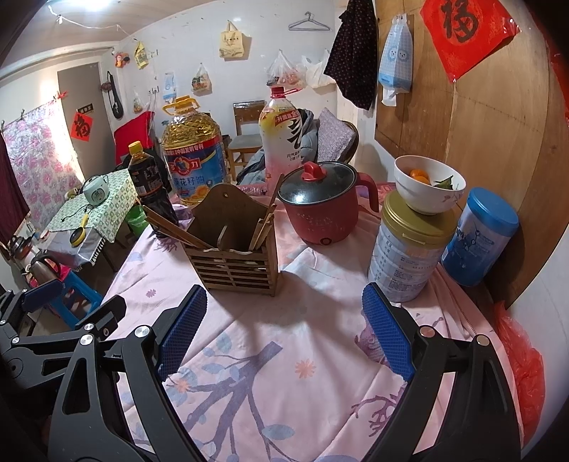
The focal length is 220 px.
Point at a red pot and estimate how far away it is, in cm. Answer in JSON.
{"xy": [319, 196], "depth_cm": 39.2}
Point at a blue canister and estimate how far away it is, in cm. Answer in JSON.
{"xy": [465, 249], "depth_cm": 31.7}
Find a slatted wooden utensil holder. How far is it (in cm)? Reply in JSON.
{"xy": [226, 219], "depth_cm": 35.5}
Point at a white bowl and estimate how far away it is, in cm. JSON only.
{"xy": [425, 199], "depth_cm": 24.3}
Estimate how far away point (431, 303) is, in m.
0.318
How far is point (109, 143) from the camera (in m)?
2.105
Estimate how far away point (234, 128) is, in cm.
236.5
